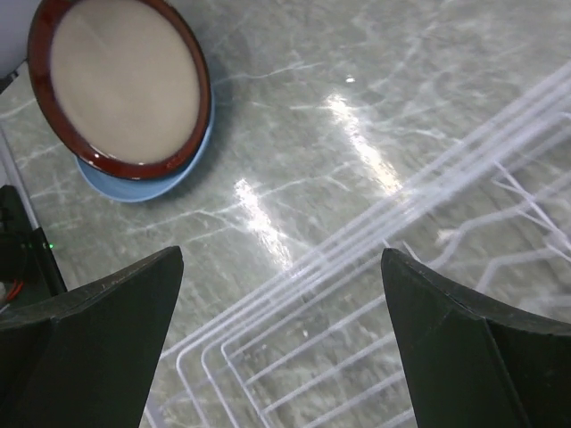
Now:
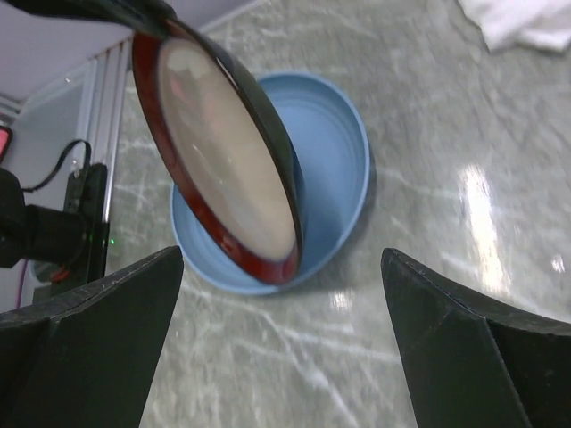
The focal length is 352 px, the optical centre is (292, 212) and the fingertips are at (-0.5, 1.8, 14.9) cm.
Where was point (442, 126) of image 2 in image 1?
[257, 31]
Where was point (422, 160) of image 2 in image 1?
[255, 58]
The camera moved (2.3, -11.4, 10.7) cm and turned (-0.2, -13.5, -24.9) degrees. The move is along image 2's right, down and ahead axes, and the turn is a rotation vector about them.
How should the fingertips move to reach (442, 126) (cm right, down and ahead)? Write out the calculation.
Same point in image 1: (257, 31)
Lens distortion: small
Without the rotation = (257, 31) rotated by (0.2, 13.5, 24.9) degrees = (421, 44)
Parallax in y = 44 − 126 = -82 px
Pixels from centre = 44 − 212 = -168 px
Depth = (focal length × move down − pixels from centre × move ahead) ÷ parallax = (352 × (-11.4) − (-168) × 10.7) ÷ (-82) = (-4012.8 − (-1797.6)) ÷ (-82) = -2215.2 ÷ (-82) = 27.0 cm
Right of the camera = (x − centre x) × depth ÷ focal length = (442 − 292) × 27.0 ÷ 352 = 11.5 cm
Down from the camera = (y − centre y) × depth ÷ focal length = (126 − 212) × 27.0 ÷ 352 = -6.6 cm
Offset = (right, down, depth) − fingertips = (11.5, -6.6, 27.0) − (-0.5, 1.8, 14.9) = (12.0, -8.4, 12.1) cm
Between the fingers? no
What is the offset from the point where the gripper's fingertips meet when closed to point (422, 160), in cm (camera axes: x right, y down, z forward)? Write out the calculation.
Same point in image 1: (255, 58)
Lens distortion: small
Without the rotation = (255, 58) rotated by (0.2, 13.5, 24.9) degrees = (407, 69)
Parallax in y = 69 − 160 = -91 px
Pixels from centre = 69 − 212 = -143 px
Depth = (focal length × move down − pixels from centre × move ahead) ÷ parallax = (352 × (-11.4) − (-143) × 10.7) ÷ (-91) = (-4012.8 − (-1530.1)) ÷ (-91) = -2482.7 ÷ (-91) = 27.3 cm
Right of the camera = (x − centre x) × depth ÷ focal length = (422 − 292) × 27.3 ÷ 352 = 10.1 cm
Down from the camera = (y − centre y) × depth ÷ focal length = (160 − 212) × 27.3 ÷ 352 = -4.0 cm
Offset = (right, down, depth) − fingertips = (10.1, -4.0, 27.3) − (-0.5, 1.8, 14.9) = (10.6, -5.8, 12.4) cm
Between the fingers? no
